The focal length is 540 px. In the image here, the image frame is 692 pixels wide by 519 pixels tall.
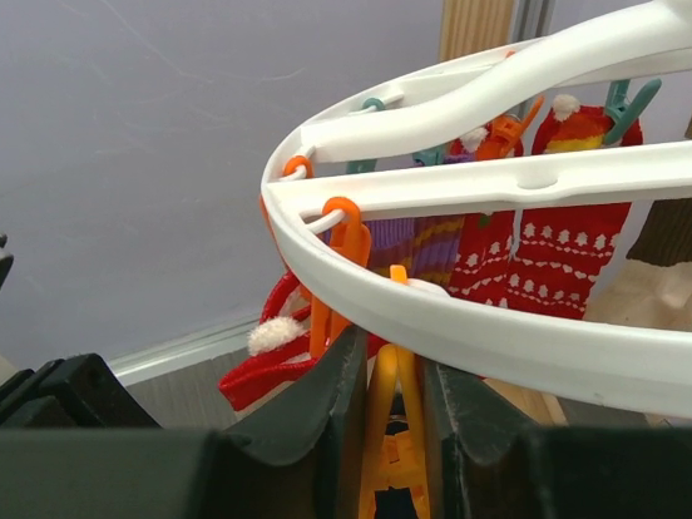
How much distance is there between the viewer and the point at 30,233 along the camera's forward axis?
1.921 ft

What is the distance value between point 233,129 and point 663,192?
0.505m

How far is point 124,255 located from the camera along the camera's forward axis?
63.8 centimetres

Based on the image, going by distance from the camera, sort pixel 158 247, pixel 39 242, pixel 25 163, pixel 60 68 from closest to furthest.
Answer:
pixel 60 68, pixel 25 163, pixel 39 242, pixel 158 247

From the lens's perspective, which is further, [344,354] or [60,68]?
[60,68]

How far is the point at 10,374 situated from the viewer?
7.98 inches

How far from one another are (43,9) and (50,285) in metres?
0.293

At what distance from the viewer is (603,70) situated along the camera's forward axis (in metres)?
0.188

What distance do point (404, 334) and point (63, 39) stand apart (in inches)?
19.09

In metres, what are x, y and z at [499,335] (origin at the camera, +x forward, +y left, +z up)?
(0.107, -0.031, -0.015)

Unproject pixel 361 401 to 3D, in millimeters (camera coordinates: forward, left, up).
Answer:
(106, -3, -28)

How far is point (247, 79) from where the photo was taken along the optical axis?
561 mm

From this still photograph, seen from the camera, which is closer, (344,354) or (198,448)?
(198,448)

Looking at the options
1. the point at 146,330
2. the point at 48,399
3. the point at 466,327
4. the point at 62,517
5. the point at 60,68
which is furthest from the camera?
the point at 146,330

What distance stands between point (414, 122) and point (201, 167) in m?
0.425

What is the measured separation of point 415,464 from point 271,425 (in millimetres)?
58

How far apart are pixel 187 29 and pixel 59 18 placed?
0.328ft

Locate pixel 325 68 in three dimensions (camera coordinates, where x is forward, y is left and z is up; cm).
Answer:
(58.1, 2.0, 20.1)

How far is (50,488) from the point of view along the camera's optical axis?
3.3 cm

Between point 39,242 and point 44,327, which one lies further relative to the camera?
point 44,327

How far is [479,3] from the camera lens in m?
0.361

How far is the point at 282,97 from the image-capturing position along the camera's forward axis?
0.585m

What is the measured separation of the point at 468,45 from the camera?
38.1 centimetres
